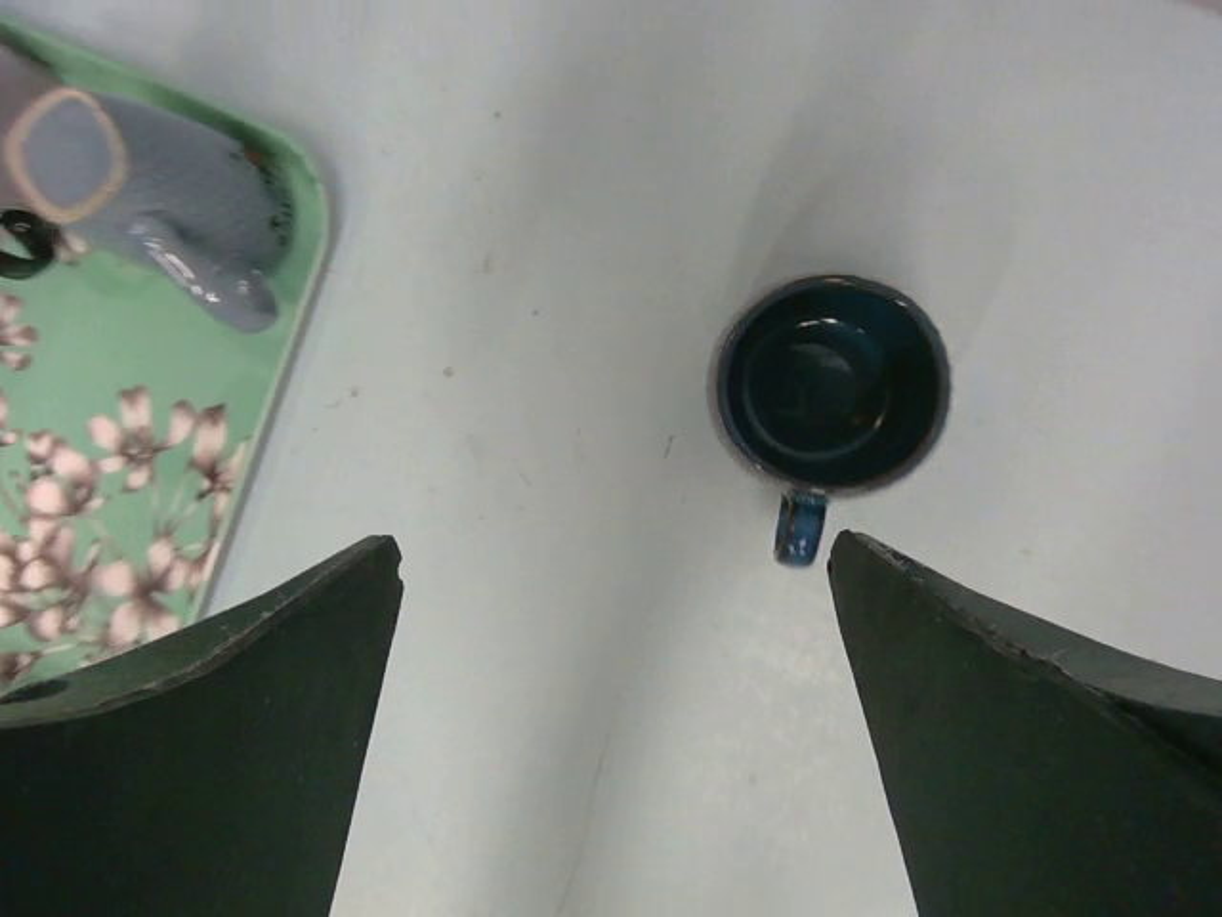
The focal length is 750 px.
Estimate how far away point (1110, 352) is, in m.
0.29
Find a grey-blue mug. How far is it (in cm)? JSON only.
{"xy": [833, 367], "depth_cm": 30.1}
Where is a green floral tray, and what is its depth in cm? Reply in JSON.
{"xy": [138, 402], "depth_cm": 35.8}
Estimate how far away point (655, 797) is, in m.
0.33
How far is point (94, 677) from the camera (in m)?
0.08
